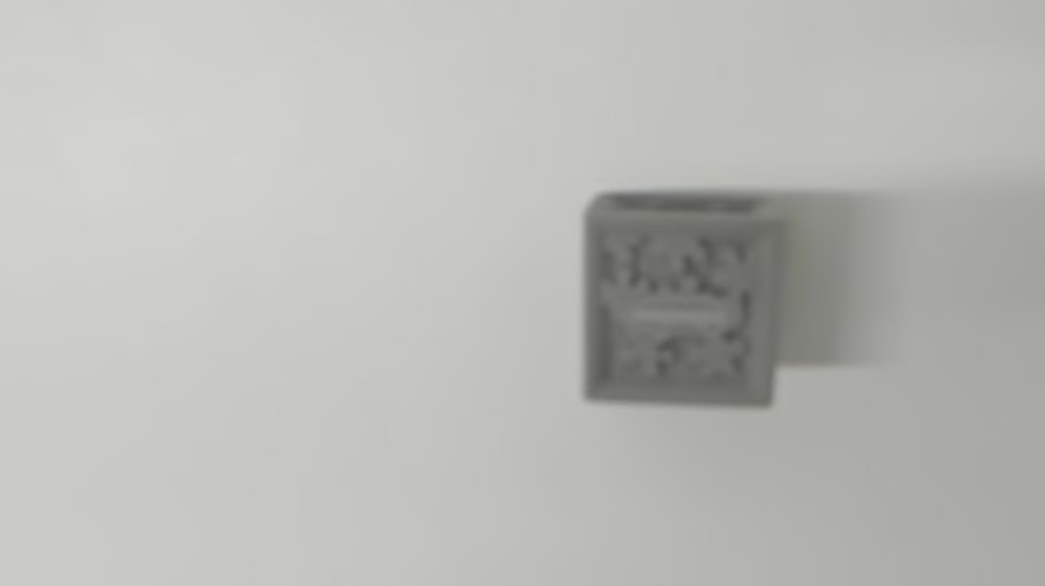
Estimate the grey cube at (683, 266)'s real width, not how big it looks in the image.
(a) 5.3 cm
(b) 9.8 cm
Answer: a
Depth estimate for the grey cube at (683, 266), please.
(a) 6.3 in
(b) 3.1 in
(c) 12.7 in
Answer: c
